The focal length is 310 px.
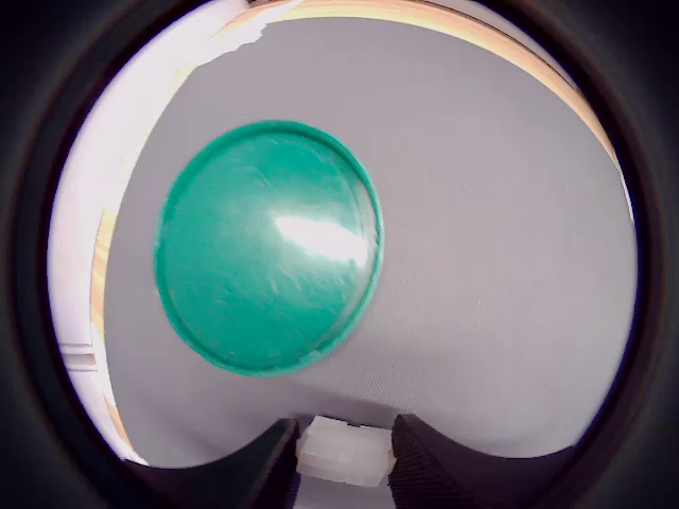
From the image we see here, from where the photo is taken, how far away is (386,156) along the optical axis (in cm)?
9.3

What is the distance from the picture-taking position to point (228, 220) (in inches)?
3.71

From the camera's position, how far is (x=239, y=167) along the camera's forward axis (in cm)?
9.6

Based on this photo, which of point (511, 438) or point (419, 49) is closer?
point (511, 438)

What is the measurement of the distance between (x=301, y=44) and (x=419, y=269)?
0.13 metres

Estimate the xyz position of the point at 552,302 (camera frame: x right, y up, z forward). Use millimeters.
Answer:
(77, -15, 80)

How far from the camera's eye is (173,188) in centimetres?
9.7

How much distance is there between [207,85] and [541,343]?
0.20 metres

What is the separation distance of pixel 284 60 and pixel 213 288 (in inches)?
4.27

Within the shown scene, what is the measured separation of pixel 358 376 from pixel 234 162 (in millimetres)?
84

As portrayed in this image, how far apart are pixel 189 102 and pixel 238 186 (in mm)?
79

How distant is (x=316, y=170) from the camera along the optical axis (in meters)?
0.09

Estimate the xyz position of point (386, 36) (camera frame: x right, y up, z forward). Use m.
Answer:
(0.023, 0.118, 0.101)

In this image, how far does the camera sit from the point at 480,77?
0.303 ft

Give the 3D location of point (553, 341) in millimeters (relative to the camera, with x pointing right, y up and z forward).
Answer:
(80, -30, 78)

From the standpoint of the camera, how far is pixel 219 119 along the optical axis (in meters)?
0.10

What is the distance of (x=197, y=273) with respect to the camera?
0.09 meters

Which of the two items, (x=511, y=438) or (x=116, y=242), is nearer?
(x=511, y=438)

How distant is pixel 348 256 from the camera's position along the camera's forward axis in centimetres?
8.8

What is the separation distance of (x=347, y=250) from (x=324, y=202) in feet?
0.05

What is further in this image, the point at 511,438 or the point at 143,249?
the point at 143,249
